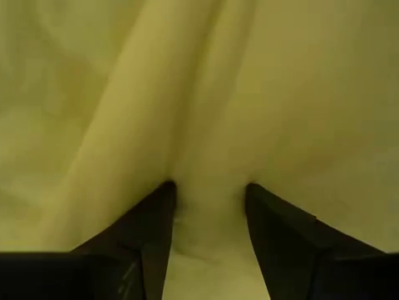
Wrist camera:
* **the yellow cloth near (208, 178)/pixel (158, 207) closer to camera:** pixel (158, 207)
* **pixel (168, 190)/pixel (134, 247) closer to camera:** pixel (134, 247)
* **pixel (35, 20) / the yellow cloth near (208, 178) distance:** 3.4 in
